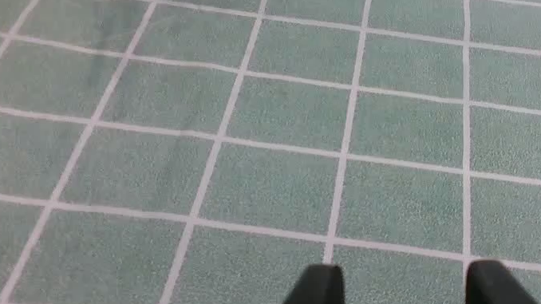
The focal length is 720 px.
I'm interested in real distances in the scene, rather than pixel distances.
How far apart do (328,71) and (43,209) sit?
0.124 m

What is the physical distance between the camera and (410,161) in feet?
0.899

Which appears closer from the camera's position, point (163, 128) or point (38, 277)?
point (38, 277)

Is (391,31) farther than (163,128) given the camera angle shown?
Yes

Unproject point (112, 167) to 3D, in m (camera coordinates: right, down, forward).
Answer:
(-0.056, 0.006, 0.273)

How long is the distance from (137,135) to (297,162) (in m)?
0.061

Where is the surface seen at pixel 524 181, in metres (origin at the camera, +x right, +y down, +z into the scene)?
(0.097, 0.012, 0.267)

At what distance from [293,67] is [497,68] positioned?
91mm

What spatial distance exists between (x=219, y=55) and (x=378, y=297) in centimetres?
13.3

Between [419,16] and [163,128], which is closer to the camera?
[163,128]

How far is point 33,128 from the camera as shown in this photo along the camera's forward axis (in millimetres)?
286

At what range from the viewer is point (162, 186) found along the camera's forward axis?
267 millimetres

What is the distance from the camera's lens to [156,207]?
26.1 cm

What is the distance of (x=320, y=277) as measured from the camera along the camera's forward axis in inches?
4.31

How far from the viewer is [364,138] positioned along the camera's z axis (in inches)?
11.13

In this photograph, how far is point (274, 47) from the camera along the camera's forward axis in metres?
0.319

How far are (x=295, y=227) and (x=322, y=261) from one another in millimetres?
17

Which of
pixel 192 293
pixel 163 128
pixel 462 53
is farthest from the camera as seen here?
pixel 462 53

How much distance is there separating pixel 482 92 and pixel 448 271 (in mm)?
94

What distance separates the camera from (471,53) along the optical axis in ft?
1.042

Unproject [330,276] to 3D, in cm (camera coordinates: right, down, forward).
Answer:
(0.9, 1.9, 11.1)

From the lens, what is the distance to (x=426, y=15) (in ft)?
1.101

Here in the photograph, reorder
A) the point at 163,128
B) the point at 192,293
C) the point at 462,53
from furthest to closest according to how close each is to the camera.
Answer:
the point at 462,53
the point at 163,128
the point at 192,293
